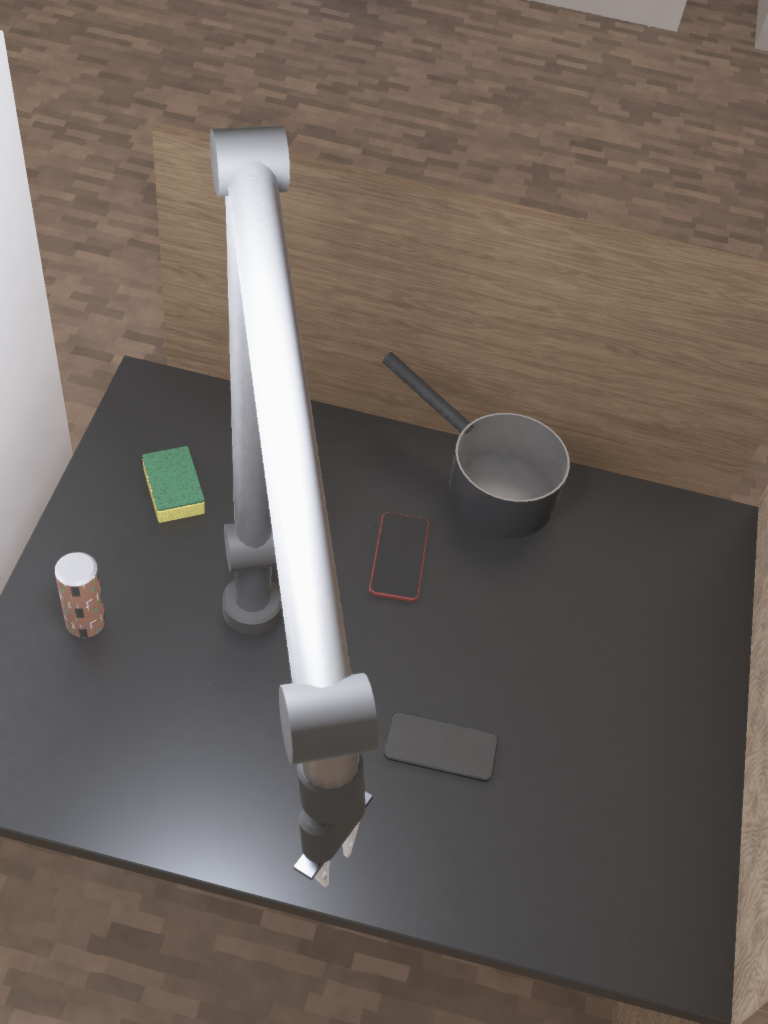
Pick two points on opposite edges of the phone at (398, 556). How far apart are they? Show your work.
True span ≈ 7.0 cm
Endpoints: (376, 553), (423, 561)
Apparent span = √((423 - 376)² + (561 - 553)²) = 48 px
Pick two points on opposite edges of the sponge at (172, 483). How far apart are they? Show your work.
True span ≈ 7.3 cm
Endpoints: (149, 490), (197, 477)
Apparent span = √((197 - 149)² + (490 - 477)²) = 50 px
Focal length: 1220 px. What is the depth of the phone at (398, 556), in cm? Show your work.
Depth = focal length × true span / apparent span = 1220 × 7.0 / 48 = 177.9 cm
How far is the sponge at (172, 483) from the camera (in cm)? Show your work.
Depth = focal length × true span / apparent span = 1220 × 7.3 / 50 = 178.1 cm
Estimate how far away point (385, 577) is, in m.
1.754
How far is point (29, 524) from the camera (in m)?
2.103
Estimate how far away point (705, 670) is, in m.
1.721
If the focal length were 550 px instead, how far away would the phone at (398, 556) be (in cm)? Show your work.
Depth = focal length × true span / apparent span = 550 × 7.0 / 48 = 80.2 cm
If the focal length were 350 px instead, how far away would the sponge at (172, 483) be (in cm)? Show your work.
Depth = focal length × true span / apparent span = 350 × 7.3 / 50 = 51.1 cm
